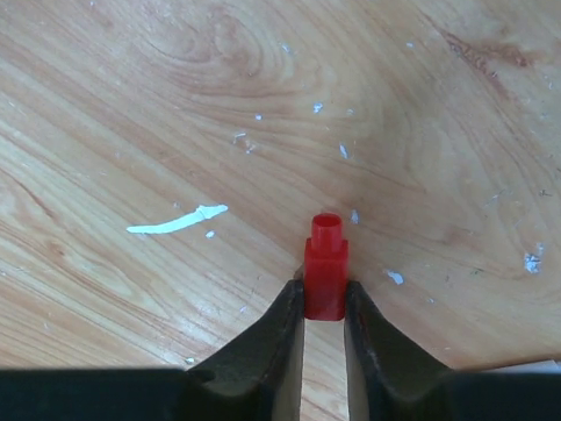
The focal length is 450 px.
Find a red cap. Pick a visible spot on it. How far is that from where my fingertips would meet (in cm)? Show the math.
Where the fingertips would meet: pixel (309, 290), depth ≈ 14.9 cm
Red cap: pixel (325, 256), depth ≈ 13.2 cm
Forward = object depth - fingertip depth = 13.2 - 14.9 = -1.7 cm
Right of the fingertips ≈ 0.6 cm
Down from the fingertips ≈ -1.2 cm
Distance = √(forward² + right² + down²) = √((-1.7)² + 0.6² + (-1.2)²) = 2.2 cm
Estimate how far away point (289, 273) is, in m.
0.149
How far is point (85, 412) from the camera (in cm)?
3.2
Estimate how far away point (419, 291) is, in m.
0.150
